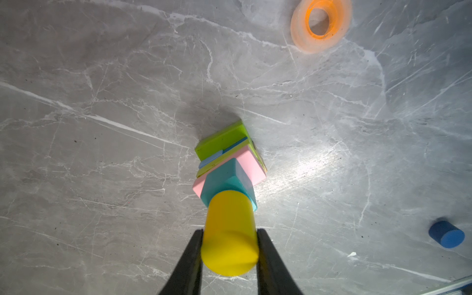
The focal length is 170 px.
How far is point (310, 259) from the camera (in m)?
0.26
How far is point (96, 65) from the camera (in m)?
0.19
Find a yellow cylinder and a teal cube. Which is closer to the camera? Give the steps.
Yellow cylinder: pixel (230, 248), depth ≈ 8.1 cm
Teal cube: pixel (228, 177), depth ≈ 11.1 cm
Compare the depths: 8.1 < 11.1
Closer to the camera: yellow cylinder
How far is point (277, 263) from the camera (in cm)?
6.8
